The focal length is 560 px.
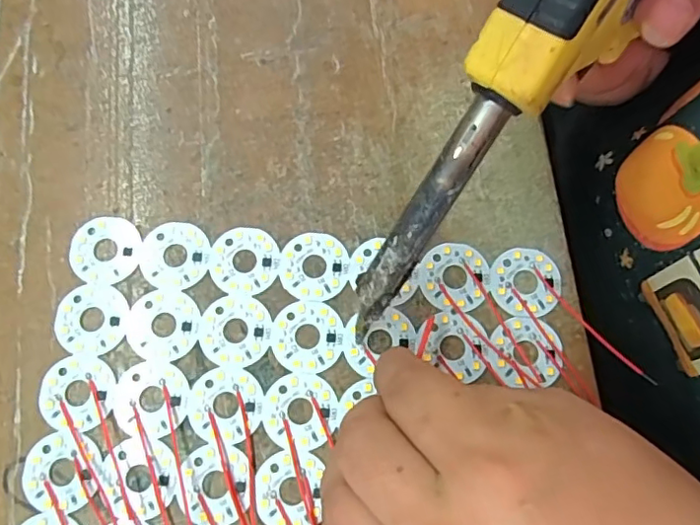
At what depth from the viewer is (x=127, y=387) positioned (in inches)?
9.18

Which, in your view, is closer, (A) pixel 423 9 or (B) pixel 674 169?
(B) pixel 674 169

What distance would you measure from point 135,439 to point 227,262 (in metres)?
0.081

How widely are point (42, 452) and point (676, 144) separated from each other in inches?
11.09

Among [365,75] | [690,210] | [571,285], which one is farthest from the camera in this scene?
[365,75]

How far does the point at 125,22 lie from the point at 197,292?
0.142 metres

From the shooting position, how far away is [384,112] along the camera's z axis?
0.267 m

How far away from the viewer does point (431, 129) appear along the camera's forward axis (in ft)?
0.869

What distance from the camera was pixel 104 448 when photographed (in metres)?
0.227

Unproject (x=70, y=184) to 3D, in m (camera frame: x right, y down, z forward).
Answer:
(-0.127, -0.036, 0.256)

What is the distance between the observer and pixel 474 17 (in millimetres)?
280

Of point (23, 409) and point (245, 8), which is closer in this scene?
point (23, 409)

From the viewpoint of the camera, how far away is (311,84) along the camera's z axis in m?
0.271

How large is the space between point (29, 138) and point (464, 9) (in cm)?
21.9

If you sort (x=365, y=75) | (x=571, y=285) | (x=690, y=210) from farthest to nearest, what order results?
(x=365, y=75), (x=571, y=285), (x=690, y=210)

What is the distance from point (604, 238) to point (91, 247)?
0.232m

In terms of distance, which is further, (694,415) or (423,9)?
(423,9)

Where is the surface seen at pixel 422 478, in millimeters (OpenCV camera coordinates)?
(20, 60, 156)

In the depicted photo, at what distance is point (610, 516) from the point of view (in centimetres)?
14.2

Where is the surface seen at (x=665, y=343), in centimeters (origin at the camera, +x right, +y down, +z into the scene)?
(13.4, 3.5, 24.0)

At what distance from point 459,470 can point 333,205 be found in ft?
0.455

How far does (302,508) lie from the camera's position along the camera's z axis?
22.2 cm

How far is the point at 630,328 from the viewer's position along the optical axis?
0.259 meters
